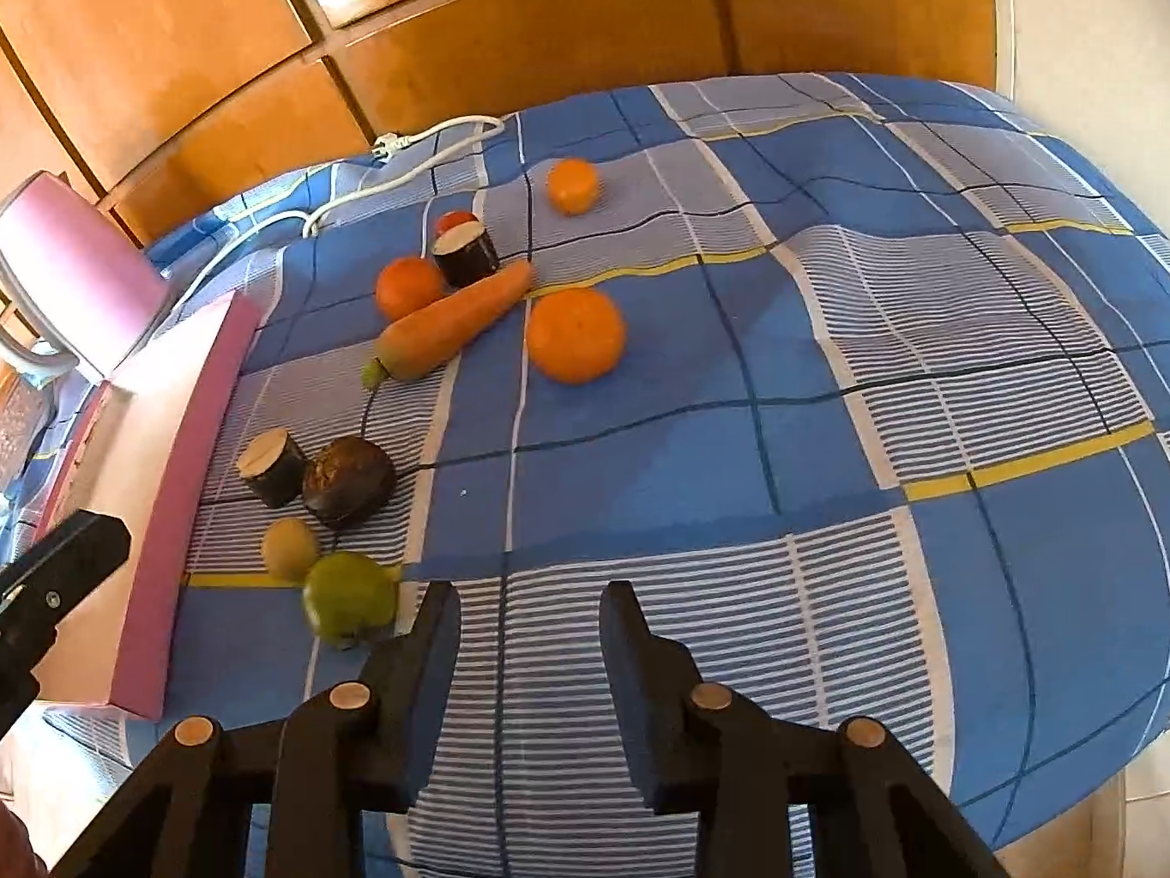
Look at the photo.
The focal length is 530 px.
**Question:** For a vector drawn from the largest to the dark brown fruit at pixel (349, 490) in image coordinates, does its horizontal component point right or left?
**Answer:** left

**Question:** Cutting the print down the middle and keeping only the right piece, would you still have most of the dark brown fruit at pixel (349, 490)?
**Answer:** no

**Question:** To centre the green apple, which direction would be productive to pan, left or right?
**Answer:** left

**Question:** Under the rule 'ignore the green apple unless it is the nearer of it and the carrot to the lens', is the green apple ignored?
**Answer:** no

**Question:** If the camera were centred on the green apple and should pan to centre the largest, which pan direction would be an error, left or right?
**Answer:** left

